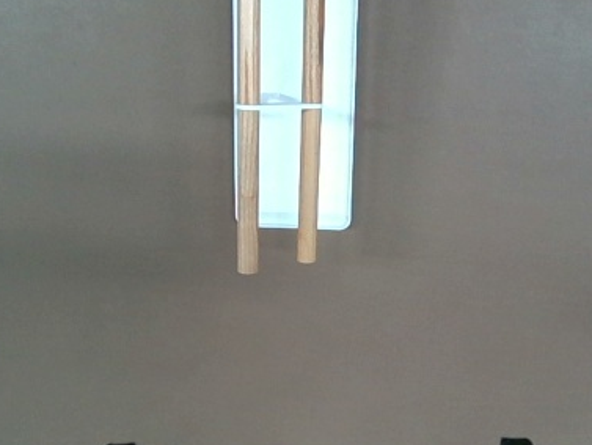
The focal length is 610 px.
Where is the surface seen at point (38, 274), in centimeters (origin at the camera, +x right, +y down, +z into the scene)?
(-24.1, 4.9, 60.1)

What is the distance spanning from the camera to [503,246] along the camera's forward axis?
552mm

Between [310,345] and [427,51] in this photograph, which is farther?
[310,345]

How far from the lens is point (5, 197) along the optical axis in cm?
58.5

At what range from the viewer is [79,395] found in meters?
0.63

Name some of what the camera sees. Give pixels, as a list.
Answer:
- rack [281, 98]

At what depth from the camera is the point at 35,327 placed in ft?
2.02

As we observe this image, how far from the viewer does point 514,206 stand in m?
0.54

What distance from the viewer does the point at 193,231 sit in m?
0.58

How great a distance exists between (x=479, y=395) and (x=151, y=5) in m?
0.47

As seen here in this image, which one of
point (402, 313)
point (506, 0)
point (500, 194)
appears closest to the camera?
point (506, 0)

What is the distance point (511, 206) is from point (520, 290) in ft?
0.27

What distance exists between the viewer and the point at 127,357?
0.61 metres

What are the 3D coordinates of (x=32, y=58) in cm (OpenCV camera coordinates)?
(-22.7, -14.1, 55.1)

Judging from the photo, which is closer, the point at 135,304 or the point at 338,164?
the point at 338,164

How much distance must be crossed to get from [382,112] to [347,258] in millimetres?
138

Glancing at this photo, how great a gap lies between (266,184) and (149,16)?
17.3 centimetres

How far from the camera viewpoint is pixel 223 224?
0.57m
